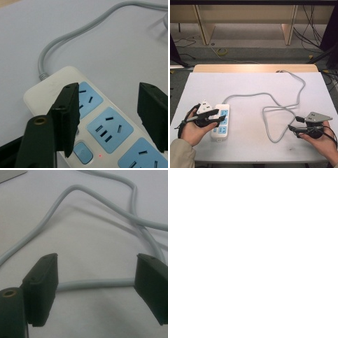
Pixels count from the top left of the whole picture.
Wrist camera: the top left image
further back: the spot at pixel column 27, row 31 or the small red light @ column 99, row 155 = spot at pixel column 27, row 31
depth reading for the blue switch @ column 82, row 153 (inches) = 5.3
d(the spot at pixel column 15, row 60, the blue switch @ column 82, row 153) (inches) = 7.1
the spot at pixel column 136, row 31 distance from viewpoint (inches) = 10.6
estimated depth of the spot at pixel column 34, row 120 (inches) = 2.8
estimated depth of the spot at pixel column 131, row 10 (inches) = 12.2
